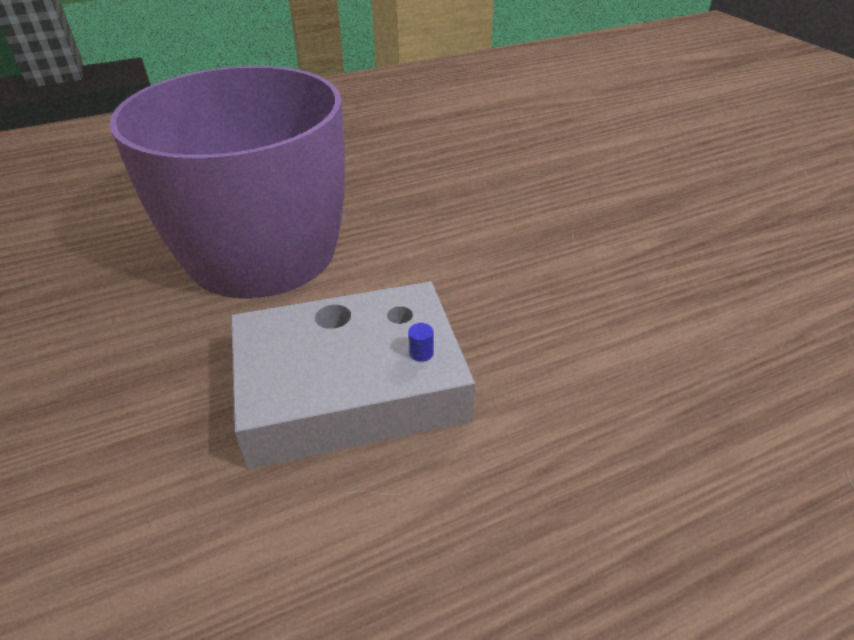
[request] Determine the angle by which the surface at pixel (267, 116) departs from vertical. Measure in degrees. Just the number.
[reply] 4
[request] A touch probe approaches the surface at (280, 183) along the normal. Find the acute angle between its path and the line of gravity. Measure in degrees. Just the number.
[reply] 88
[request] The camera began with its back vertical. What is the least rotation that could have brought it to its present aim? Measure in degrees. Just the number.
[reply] 42
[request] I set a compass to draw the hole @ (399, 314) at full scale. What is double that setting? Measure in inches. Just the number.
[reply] 0.6
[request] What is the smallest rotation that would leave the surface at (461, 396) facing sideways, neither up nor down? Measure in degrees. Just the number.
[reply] 0
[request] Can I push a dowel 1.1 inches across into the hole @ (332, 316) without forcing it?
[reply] Nope.
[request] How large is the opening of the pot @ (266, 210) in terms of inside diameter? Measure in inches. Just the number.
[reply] 4.8
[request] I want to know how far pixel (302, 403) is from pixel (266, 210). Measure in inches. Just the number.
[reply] 4.5
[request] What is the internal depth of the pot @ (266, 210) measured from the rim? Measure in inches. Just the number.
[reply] 3.7
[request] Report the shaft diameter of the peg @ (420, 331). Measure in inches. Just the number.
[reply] 0.5
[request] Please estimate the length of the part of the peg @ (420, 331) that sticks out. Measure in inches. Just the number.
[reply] 0.6
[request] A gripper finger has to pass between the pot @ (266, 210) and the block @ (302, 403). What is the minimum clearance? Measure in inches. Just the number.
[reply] 1.5
